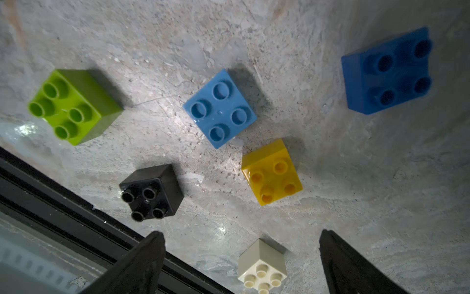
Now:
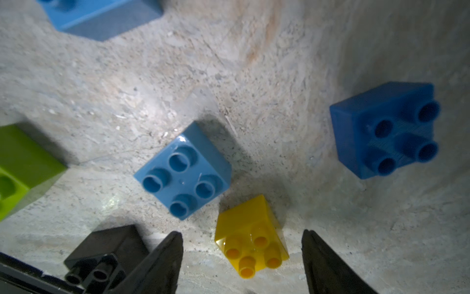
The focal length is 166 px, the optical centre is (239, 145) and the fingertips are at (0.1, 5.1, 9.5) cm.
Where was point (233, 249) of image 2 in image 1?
[257, 174]
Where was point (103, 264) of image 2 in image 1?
[150, 187]
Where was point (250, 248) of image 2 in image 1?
[269, 175]
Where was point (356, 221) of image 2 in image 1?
[362, 168]
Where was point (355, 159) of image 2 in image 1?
[362, 98]
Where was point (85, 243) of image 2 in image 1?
[133, 175]
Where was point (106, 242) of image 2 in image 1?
[151, 173]
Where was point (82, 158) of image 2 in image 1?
[135, 101]
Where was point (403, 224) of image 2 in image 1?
[405, 173]
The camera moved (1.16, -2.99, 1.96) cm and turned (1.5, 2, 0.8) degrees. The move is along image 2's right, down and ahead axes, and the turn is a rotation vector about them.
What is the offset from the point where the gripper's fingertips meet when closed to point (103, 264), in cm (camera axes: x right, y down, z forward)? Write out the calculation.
Same point in image 1: (150, 187)
Lens distortion: small
With the camera's turn undone = (150, 187) rotated by (-1.5, -2, -0.8) degrees = (142, 194)
Parallax in y = 194 - 264 = -70 px
Pixels from centre = 194 - 145 = 49 px
Depth = (focal length * move down - pixels from centre * move ahead) / parallax = (166 * (-2.99) - 49 * 1.96) / (-70) = (-496.34 - 96.04) / (-70) = -592.38 / (-70) = 8.5 cm
Right of the camera ~ -7.0 cm
Down from the camera ~ 5.7 cm
Offset = (right, down, depth) - fingertips = (-7.0, 5.7, 8.5) - (0.1, 5.1, 9.5) = (-7.1, 0.6, -1.0) cm
Is that point where the fingertips would close? no
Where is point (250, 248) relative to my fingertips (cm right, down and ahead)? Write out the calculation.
Same point in image 1: (269, 175)
Lens distortion: small
With the camera's turn undone = (269, 175) rotated by (-1.5, -2, -0.8) degrees = (264, 179)
Parallax in y = 179 - 248 = -69 px
Pixels from centre = 179 - 145 = 34 px
Depth = (focal length * move down - pixels from centre * move ahead) / parallax = (166 * (-2.99) - 34 * 1.96) / (-69) = (-496.34 - 66.64) / (-69) = -562.98 / (-69) = 8.2 cm
Right of the camera ~ 0.5 cm
Down from the camera ~ 4.7 cm
Offset = (right, down, depth) - fingertips = (0.5, 4.7, 8.2) - (0.1, 5.1, 9.5) = (0.4, -0.4, -1.3) cm
Is that point where the fingertips would close? yes
